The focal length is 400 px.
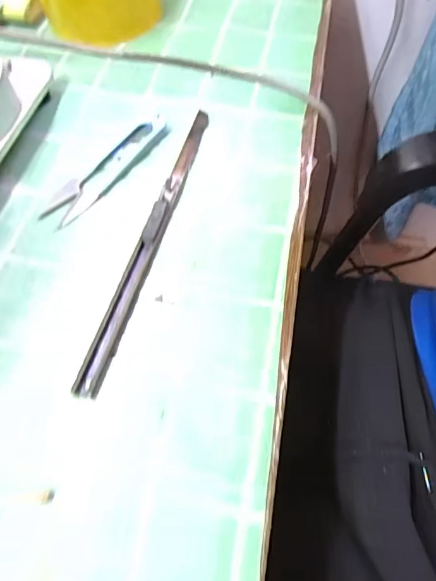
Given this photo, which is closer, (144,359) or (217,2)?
(144,359)

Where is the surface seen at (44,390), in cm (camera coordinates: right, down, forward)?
(-8.2, 4.7, 18.6)

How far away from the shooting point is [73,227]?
0.764 feet

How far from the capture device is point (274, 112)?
0.28m

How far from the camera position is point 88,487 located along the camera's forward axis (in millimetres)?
166

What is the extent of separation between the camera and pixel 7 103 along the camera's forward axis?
247 mm

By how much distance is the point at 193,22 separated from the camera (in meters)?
0.33

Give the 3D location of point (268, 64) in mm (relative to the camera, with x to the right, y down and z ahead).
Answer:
(38, -171, 301)

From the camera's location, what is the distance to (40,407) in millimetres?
183

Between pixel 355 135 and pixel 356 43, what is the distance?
0.13m

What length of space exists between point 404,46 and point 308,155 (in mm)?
390

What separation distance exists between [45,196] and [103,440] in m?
0.15

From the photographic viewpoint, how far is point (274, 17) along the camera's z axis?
12.98 inches

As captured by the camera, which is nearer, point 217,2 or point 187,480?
point 187,480

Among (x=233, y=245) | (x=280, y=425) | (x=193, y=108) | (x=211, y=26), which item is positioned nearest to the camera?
(x=280, y=425)

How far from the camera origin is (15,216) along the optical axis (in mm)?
237

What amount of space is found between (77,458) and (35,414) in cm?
2.9

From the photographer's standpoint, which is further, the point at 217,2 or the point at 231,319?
the point at 217,2

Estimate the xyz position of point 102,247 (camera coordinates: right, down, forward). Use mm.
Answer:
(-66, -25, 225)

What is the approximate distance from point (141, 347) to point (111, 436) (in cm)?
4.2

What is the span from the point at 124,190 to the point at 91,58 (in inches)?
4.48

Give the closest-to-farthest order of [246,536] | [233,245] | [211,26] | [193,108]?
1. [246,536]
2. [233,245]
3. [193,108]
4. [211,26]

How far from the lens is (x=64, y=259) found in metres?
0.22
